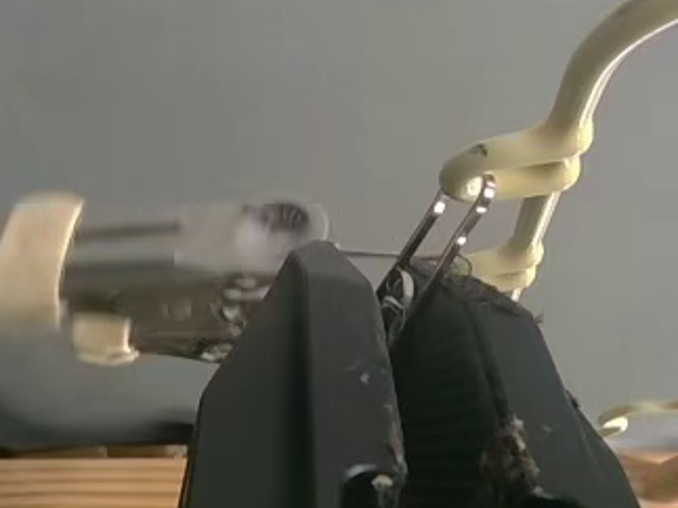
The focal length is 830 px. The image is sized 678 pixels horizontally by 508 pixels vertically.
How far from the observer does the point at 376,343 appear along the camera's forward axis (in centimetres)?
7.4

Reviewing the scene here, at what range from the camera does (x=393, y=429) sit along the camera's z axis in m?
0.07

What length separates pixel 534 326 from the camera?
0.267 ft

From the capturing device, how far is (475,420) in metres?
0.07

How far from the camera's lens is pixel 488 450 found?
6.8 cm

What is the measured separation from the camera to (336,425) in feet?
0.21

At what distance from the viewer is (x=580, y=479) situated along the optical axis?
6.5 cm

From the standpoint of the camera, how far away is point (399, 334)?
3.54 inches

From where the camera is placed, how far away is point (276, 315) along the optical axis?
0.257 ft
